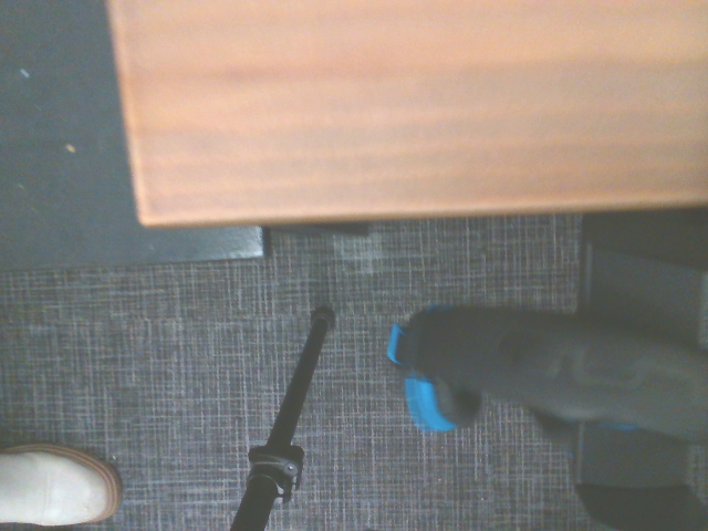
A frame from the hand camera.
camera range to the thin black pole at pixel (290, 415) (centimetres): 63.0
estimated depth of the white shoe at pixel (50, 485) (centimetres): 87.9
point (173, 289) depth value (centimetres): 87.8
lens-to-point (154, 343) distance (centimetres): 88.3
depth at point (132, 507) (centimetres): 89.9
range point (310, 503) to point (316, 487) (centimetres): 2.4
